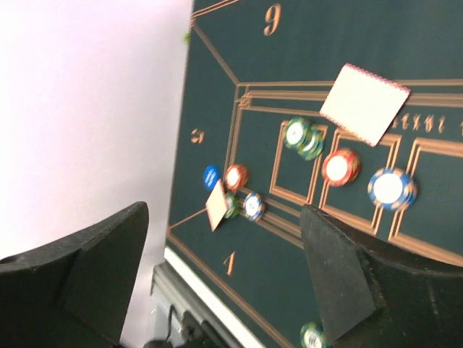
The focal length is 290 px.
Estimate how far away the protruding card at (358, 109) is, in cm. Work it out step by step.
Real span ≈ 6.6 cm
Edges: (346, 129), (378, 76)
Span in the image = √((378 − 346)² + (129 − 76)²) = 62 px
Depth = focal length × real span ÷ span in the image = 290 × 6.6 ÷ 62 = 30.9 cm
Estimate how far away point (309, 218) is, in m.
0.13
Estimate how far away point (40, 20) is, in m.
0.53
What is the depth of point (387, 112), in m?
0.30
